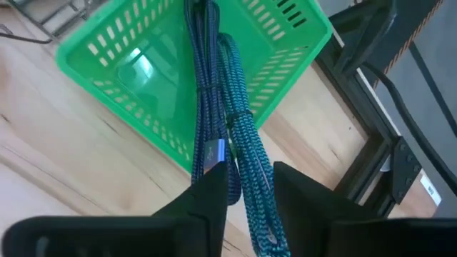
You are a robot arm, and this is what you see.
<question>Does dragging the green basket located at (143, 78) leftward take it away from the middle of the image?</question>
<answer>yes</answer>
<question>If the camera pans right, will the green basket located at (143, 78) drift toward the middle of the frame?</question>
<answer>no</answer>
